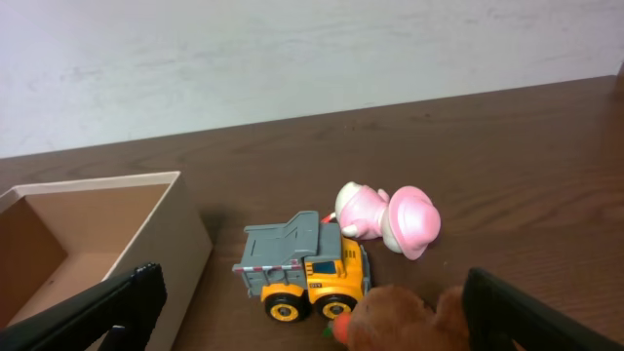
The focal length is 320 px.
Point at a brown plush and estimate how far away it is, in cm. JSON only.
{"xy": [395, 325], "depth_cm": 17.7}
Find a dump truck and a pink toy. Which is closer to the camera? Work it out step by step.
Dump truck: at (302, 268), depth ≈ 23.2 cm
Pink toy: at (400, 218), depth ≈ 27.4 cm
Depths: 23.2 < 27.4
Closer to the camera: dump truck
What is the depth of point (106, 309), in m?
0.072
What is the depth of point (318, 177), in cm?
43.2
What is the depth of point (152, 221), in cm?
24.2
